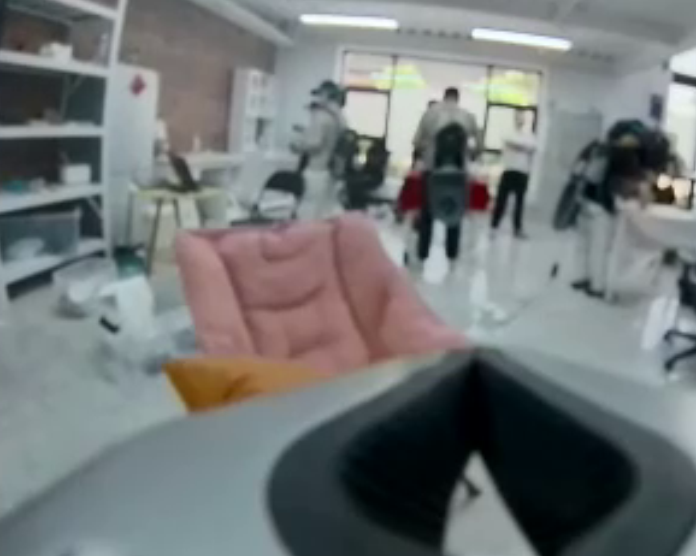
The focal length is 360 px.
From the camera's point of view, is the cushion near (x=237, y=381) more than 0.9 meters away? No
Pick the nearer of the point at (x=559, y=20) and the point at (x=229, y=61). The point at (x=559, y=20) is closest.
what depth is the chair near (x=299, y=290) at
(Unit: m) Estimated at 1.12 meters.
